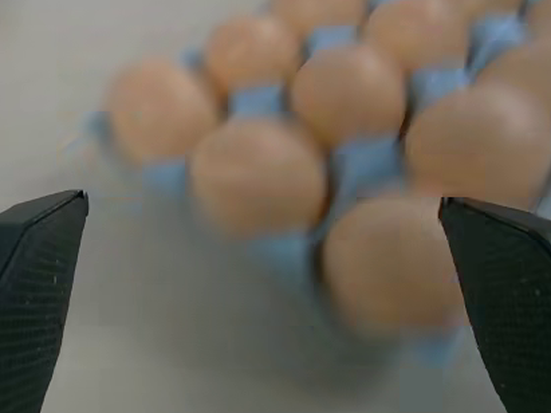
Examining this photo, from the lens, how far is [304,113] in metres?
0.19

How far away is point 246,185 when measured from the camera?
0.15 m

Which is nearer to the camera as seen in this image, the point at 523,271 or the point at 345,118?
the point at 523,271

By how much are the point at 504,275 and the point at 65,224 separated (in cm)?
7.1

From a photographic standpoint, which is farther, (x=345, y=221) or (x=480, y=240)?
(x=345, y=221)

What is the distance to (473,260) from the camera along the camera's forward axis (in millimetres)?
95

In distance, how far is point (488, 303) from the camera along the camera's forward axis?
89mm

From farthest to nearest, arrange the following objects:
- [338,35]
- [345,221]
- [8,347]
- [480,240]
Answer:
[338,35] → [345,221] → [480,240] → [8,347]

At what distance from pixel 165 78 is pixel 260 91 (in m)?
0.04

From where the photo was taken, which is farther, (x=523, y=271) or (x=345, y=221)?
(x=345, y=221)

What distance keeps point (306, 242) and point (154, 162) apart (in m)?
0.07

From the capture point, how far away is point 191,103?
0.18m

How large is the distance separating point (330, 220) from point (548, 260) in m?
0.09

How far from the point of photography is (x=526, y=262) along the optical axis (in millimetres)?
79

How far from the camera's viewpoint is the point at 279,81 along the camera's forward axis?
20.2 centimetres

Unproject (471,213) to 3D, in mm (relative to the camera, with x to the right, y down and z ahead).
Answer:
(34, 1, 96)

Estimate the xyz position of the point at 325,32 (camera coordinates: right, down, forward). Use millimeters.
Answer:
(21, -73, 222)

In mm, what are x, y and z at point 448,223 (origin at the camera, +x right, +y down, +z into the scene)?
(33, 3, 105)

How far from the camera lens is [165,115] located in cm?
18.2

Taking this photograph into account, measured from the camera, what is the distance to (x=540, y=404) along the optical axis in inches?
2.98

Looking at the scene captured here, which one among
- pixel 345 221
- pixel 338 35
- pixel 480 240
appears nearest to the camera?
pixel 480 240

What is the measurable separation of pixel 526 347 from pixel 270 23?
0.16 m

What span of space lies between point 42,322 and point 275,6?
0.20 m
